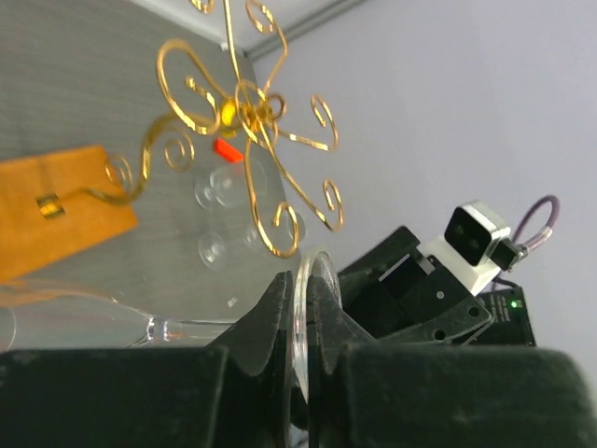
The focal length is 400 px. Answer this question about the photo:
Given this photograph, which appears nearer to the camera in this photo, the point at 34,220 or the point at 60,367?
the point at 60,367

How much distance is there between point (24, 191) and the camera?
0.449m

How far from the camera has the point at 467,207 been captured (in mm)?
331

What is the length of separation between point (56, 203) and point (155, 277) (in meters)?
0.175

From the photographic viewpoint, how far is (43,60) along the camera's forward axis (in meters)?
0.530

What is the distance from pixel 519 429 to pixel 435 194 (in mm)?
880

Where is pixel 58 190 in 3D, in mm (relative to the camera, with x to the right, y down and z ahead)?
(-287, -40, 482)

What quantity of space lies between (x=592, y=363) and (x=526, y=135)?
454 millimetres

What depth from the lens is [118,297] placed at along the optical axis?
0.535 meters

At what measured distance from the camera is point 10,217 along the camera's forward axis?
430 mm

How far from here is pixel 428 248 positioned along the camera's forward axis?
359 mm

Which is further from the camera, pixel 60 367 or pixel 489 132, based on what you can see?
pixel 489 132

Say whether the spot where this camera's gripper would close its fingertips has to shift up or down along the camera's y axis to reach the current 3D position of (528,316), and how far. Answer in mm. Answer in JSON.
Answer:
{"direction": "down", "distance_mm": 65}

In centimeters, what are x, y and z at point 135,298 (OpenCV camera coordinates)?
(-22.5, 10.3, 55.8)

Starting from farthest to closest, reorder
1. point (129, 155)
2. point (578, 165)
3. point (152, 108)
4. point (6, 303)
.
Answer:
point (578, 165), point (152, 108), point (129, 155), point (6, 303)

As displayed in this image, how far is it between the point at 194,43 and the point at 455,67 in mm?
539

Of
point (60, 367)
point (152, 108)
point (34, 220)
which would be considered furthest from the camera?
point (152, 108)

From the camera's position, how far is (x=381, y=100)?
90.0 cm

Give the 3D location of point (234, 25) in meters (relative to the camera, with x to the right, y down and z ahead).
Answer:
(-0.144, -0.449, 0.911)

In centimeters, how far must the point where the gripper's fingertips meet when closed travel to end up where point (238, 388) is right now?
10.8

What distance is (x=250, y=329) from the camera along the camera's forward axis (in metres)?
0.087

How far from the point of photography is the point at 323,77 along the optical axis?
96.0 centimetres

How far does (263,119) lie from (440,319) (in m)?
0.211

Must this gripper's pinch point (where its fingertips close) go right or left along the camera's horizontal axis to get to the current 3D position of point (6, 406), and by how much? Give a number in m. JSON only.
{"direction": "left", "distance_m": 0.021}

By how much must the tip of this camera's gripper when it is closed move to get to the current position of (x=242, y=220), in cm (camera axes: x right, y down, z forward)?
(-11.2, -2.5, 66.5)

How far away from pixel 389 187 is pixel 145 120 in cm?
52.6
